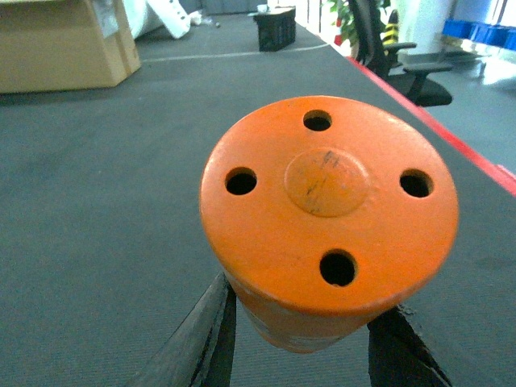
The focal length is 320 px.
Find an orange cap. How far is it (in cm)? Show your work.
Position in the image: (330, 209)
Endpoints: (223, 266), (433, 147)
Size in pixels = sqrt((433 - 223)**2 + (266 - 147)**2) = 241 px
Real size ~ 5.0 cm
Distance = focal length * real size / size in pixels = 320 * 5.0 / 241 = 6.6 cm
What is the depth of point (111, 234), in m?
0.417
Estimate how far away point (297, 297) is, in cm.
6.0
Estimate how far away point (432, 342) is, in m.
0.069
